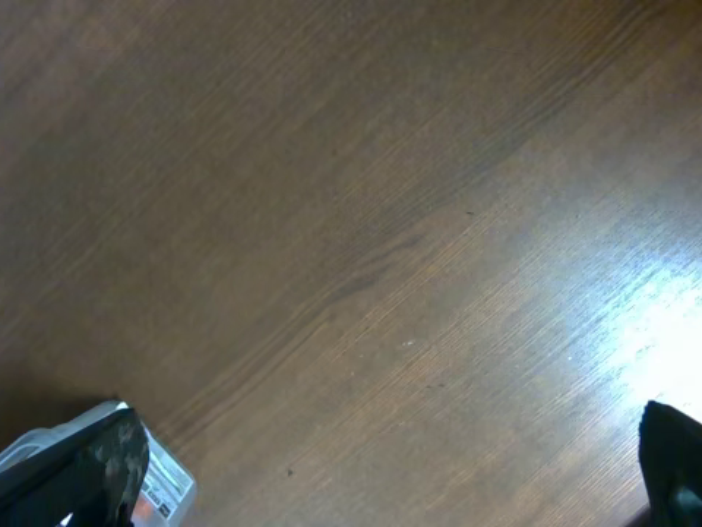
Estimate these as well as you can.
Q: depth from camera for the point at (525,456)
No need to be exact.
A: around 40 cm
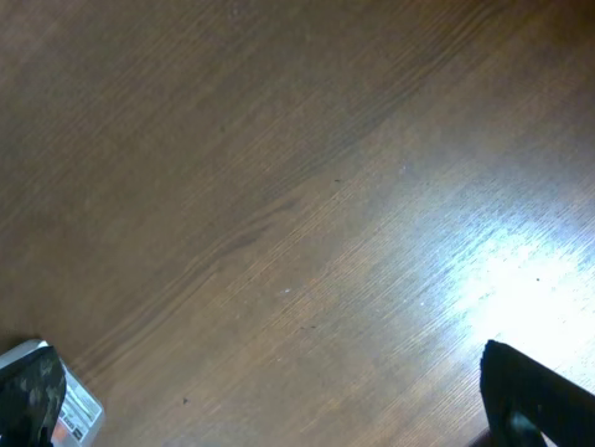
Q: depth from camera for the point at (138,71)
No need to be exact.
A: around 37 cm
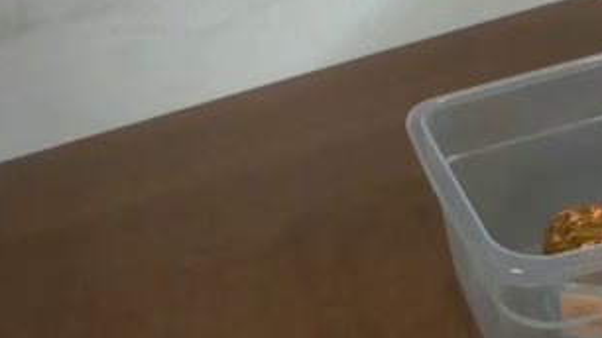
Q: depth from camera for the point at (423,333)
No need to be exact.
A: around 32 cm
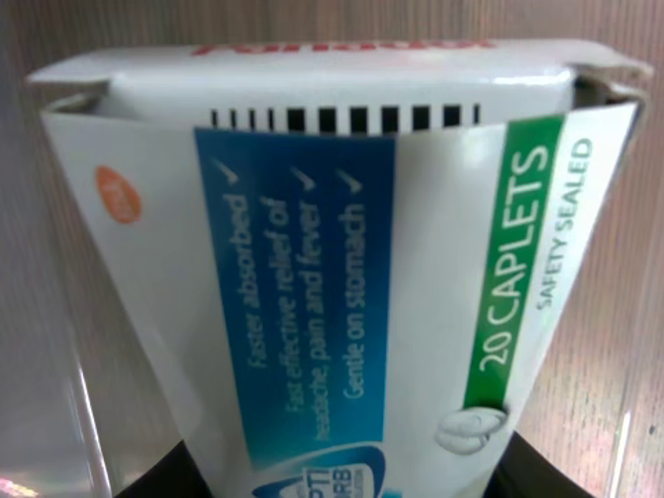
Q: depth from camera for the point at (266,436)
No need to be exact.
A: around 6 cm
